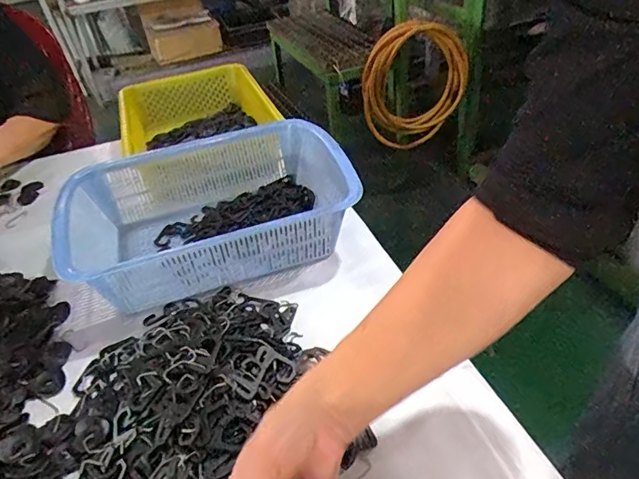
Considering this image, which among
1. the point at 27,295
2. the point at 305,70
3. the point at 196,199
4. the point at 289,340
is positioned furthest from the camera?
the point at 305,70

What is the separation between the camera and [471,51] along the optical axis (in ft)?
5.418

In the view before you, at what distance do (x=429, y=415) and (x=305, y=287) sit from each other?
22.3 cm

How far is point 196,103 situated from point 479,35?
1.086m

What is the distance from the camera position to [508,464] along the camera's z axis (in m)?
0.405

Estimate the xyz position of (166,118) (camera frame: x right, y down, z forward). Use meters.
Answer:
(-0.317, -0.250, 1.005)

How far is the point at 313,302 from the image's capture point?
58.2 centimetres

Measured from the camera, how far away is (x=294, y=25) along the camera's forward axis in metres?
2.526

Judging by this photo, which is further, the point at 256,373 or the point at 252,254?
the point at 252,254

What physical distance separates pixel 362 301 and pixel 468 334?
0.273 m

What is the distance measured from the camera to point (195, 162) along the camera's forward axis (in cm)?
73.6

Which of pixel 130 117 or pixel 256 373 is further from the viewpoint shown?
pixel 130 117

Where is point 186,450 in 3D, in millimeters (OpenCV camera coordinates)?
(-112, 178, 408)

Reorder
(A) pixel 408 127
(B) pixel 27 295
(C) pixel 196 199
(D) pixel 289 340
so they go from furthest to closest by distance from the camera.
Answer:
1. (A) pixel 408 127
2. (C) pixel 196 199
3. (B) pixel 27 295
4. (D) pixel 289 340

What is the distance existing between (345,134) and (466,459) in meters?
1.658

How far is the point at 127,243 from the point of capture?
2.251 feet

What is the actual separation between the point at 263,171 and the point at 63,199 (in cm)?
29.3

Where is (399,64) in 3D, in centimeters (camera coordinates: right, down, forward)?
(27.1, -58.8, 163.1)

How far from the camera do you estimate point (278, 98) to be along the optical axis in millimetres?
2364

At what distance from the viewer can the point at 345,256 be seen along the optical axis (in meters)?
0.637

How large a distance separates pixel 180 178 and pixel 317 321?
0.336 meters

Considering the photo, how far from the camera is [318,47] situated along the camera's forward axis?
2.432 metres

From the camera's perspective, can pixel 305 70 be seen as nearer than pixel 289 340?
No
